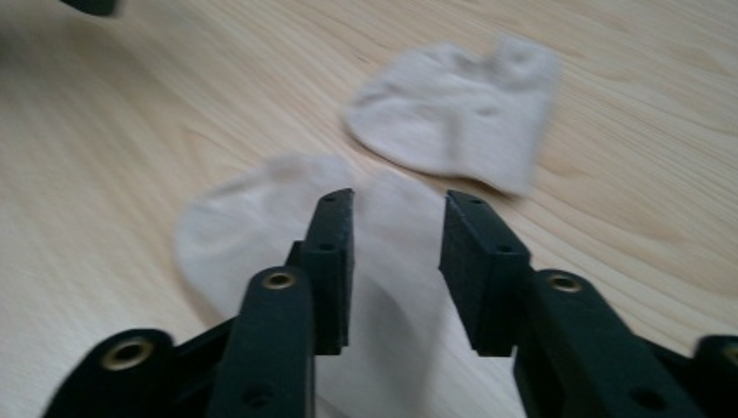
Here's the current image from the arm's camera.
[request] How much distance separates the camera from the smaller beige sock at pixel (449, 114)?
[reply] Approximately 180 mm.
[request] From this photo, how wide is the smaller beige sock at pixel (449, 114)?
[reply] Approximately 86 mm.
